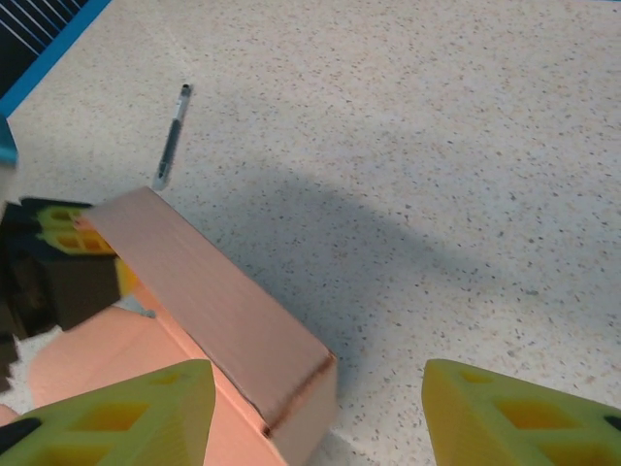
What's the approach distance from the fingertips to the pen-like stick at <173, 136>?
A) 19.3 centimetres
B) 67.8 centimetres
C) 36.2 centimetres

C

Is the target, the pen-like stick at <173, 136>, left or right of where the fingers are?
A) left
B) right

A

